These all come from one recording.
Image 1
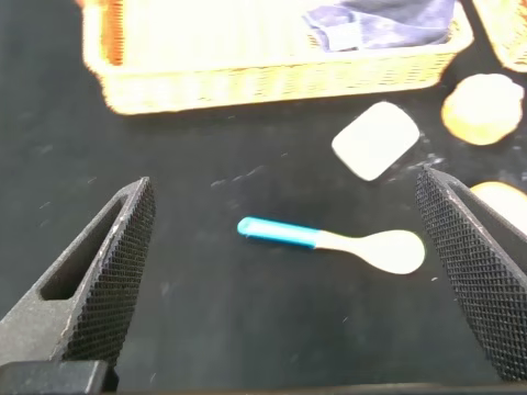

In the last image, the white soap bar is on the right.
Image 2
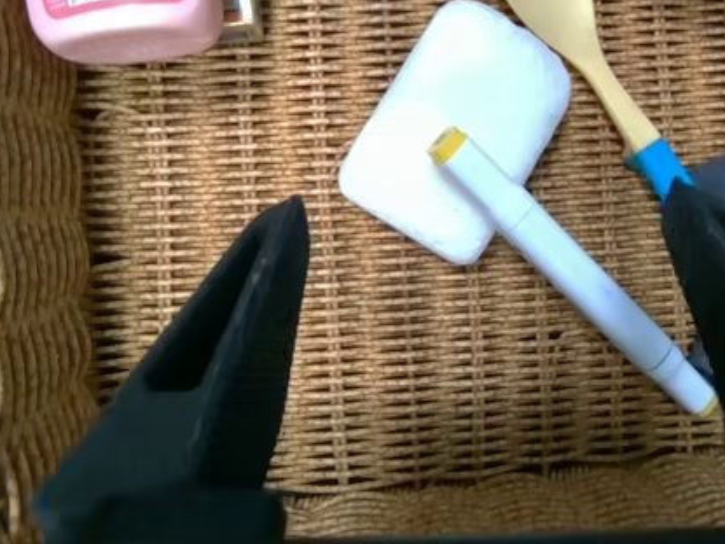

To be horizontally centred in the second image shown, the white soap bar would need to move left.
